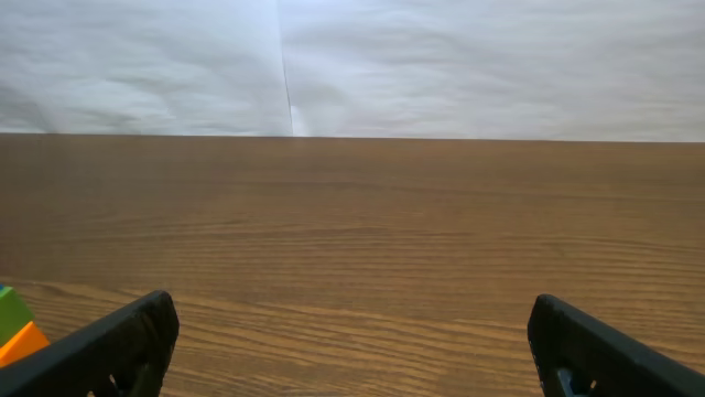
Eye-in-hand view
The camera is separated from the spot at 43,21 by 24 inches.
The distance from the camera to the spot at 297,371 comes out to 11 inches.
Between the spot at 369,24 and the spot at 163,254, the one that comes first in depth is the spot at 163,254.
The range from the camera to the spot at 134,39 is 24 inches.
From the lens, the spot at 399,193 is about 19 inches away.
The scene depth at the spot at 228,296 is 13 inches.
